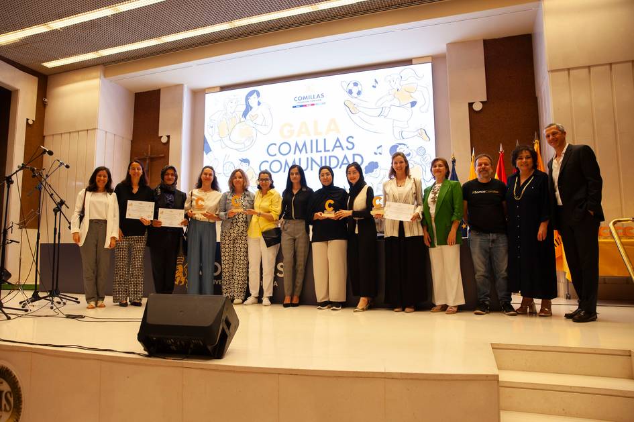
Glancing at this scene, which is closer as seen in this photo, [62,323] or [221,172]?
[62,323]

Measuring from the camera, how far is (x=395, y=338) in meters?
2.66

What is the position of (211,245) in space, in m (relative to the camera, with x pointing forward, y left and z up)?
(4.62, 1.18, -0.39)

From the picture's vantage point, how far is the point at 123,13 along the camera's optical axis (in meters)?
6.37

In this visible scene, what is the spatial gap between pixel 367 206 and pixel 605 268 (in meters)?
2.65

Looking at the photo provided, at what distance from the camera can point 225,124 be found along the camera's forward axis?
805 centimetres

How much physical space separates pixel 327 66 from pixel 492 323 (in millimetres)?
5626

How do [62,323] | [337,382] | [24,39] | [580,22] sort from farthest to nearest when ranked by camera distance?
[24,39], [580,22], [62,323], [337,382]

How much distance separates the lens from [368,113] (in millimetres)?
7047

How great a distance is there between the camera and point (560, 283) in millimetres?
5359

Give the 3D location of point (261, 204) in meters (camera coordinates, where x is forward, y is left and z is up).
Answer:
(4.54, 0.61, 0.07)

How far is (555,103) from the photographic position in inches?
216

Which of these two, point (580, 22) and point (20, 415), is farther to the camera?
point (580, 22)

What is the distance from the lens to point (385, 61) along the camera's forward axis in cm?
727

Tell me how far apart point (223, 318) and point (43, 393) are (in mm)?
1191

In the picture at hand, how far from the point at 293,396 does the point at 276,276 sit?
278 centimetres

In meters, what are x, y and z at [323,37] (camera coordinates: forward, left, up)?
(6.61, -0.11, 2.78)

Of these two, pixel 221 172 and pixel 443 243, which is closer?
pixel 443 243

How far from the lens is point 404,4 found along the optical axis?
20.3ft

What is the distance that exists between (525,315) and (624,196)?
2.72 metres

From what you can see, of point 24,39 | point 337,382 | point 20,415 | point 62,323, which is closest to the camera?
point 337,382

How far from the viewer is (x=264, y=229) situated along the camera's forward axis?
4477 millimetres

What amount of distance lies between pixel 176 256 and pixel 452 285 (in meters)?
2.94
